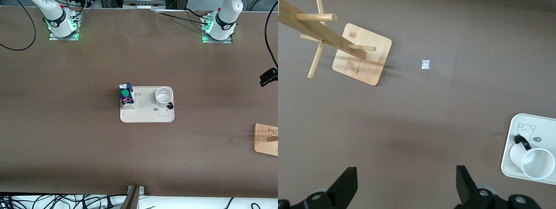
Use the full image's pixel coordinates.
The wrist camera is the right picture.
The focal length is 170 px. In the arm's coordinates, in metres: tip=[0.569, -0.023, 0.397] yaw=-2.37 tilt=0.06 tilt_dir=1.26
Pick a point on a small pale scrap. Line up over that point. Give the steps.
Small pale scrap: pixel (425, 65)
Where the gripper would land: (421, 111)
Gap right in the image: about 0.017 m
Gap up in the image: about 0.151 m
Image right, in the arm's axes = (cos(yaw), sin(yaw)) = (cos(-2.37), sin(-2.37)) = (-0.717, -0.697)
Image up, in the arm's axes = (-sin(yaw), cos(yaw)) = (0.697, -0.717)
Move = gap right * image right + gap up * image up = 0.017 * (-0.717, -0.697) + 0.151 * (0.697, -0.717) = (0.093, -0.120) m
Target = tip + move = (0.569, -0.023) + (0.093, -0.120) = (0.662, -0.143) m
Length of the move = sqrt(0.093^2 + (-0.120)^2) = 0.152 m
Lined up to begin with (within 0.02 m)? 0.152 >= 0.02, so no
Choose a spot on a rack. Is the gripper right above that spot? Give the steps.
Rack: pixel (361, 54)
Where the gripper would land: (421, 111)
Gap right in the image: about -0.179 m
Gap up in the image: about 0.181 m
Image right, in the arm's axes = (cos(yaw), sin(yaw)) = (cos(-2.37), sin(-2.37)) = (-0.717, -0.697)
Image up, in the arm's axes = (-sin(yaw), cos(yaw)) = (0.697, -0.717)
Move = gap right * image right + gap up * image up = -0.179 * (-0.717, -0.697) + 0.181 * (0.697, -0.717) = (0.254, -0.005) m
Target = tip + move = (0.569, -0.023) + (0.254, -0.005) = (0.823, -0.028) m
Length of the move = sqrt(0.254^2 + (-0.005)^2) = 0.254 m
Lined up (within 0.02 m)? 0.254 >= 0.02, so no
